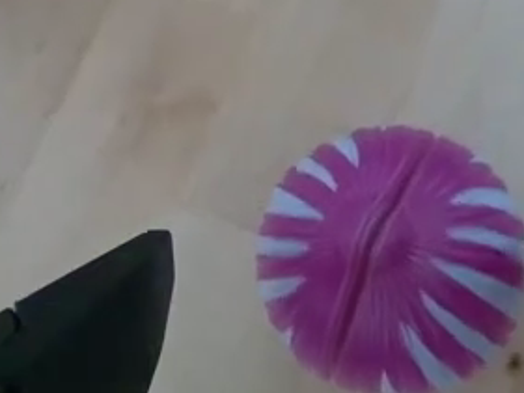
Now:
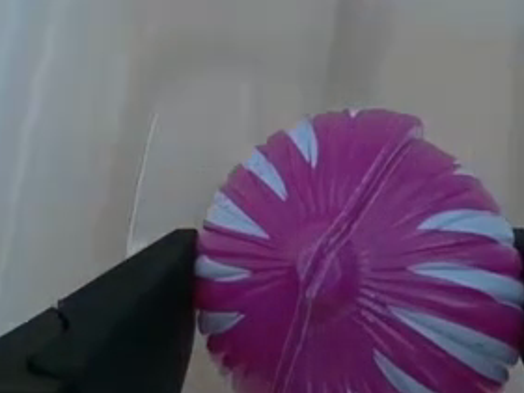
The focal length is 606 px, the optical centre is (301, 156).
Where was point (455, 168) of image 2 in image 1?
moved
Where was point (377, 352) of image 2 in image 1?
moved
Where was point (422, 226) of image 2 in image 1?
moved
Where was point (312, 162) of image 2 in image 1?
moved
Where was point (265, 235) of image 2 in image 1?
moved
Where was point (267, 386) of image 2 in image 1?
moved
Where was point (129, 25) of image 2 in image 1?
out of view
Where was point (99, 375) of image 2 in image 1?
on the gripper
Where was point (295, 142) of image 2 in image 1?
moved
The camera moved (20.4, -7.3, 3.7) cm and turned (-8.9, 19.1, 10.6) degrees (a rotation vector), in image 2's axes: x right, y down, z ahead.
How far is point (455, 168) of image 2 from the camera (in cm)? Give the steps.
Same point in image 1: it moved, so can't triangulate
Depth by eye ≈ 9.3 cm
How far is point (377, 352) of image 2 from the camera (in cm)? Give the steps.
Same point in image 1: it moved, so can't triangulate
Depth by eye ≈ 8.4 cm
